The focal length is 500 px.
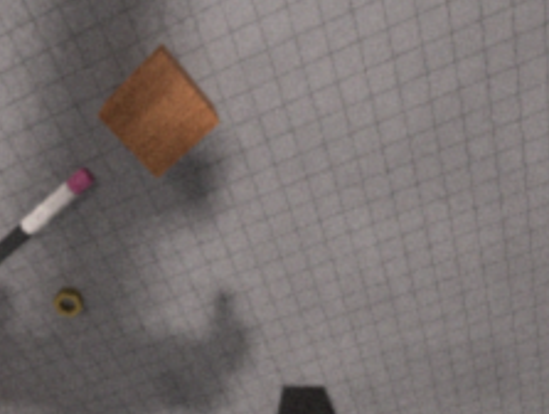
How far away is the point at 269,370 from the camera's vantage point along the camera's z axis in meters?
0.342

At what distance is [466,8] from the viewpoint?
0.279 m

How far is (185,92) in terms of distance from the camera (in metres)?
0.227

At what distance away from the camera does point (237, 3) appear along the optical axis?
0.256 meters

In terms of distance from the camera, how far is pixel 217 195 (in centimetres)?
28.9

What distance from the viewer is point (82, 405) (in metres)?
0.326

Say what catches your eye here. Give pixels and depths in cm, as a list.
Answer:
- pencil (20,232): 26.4 cm
- nut (67,309): 29.1 cm
- block (158,112): 22.7 cm

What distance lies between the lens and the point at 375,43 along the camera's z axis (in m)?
0.276

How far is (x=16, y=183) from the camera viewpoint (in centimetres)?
26.3
